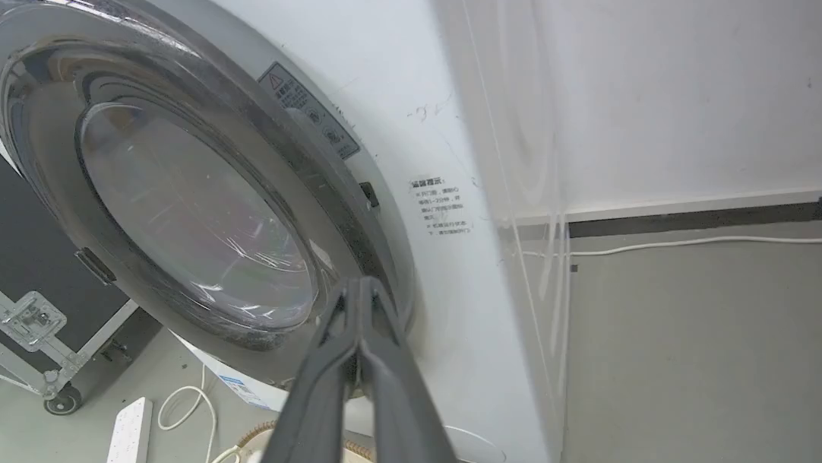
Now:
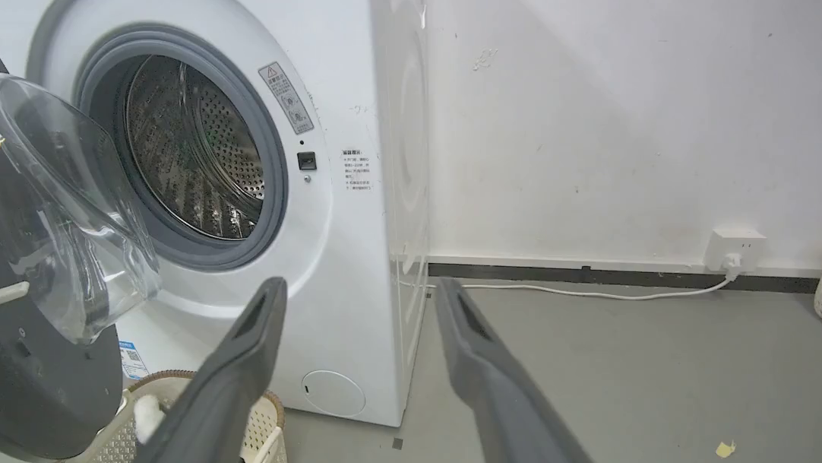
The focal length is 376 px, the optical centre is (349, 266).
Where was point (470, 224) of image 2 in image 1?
[626, 164]
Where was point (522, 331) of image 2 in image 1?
[727, 315]
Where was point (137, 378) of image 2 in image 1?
[255, 407]
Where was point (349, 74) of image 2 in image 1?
[394, 54]
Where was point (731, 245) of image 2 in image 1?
out of view
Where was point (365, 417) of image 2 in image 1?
out of view
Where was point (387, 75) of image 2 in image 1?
[467, 25]
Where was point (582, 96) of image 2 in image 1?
out of view
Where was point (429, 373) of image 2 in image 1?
[589, 391]
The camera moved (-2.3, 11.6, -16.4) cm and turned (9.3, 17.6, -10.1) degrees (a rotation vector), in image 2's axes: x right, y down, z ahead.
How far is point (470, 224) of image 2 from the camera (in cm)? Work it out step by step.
Match in image 1: (626, 164)
Lens distortion: small
Without the rotation = (626, 164) rotated by (-9.3, -17.6, 10.1) degrees = (480, 270)
Parallax in y = 270 - 224 = 46 px
Pixels from centre = 270 - 266 = 4 px
Depth = (focal length * move down - pixels from centre * move ahead) / parallax = (376 * 11.6 - 4 * (-16.4)) / 46 = (4361.6 - (-65.6)) / 46 = 4427.2 / 46 = 96.2 cm
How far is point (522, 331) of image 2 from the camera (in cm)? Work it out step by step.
Match in image 1: (727, 315)
Lens distortion: too large to triangulate
Depth by eye ≈ 84.4 cm
